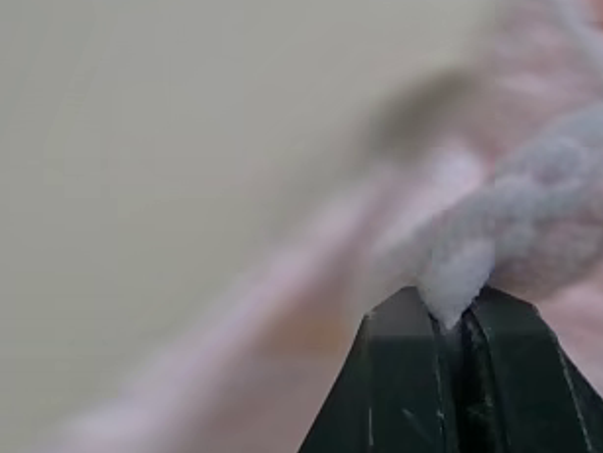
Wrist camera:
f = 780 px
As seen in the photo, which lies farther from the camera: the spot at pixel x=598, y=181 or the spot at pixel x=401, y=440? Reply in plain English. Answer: Depth comparison of the spot at pixel x=598, y=181 and the spot at pixel x=401, y=440: the farther is the spot at pixel x=598, y=181.
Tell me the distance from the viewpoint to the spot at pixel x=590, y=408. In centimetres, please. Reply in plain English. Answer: The spot at pixel x=590, y=408 sits 6.8 centimetres from the camera.
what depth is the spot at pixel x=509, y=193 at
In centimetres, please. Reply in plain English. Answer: The spot at pixel x=509, y=193 is at a depth of 9.4 centimetres.
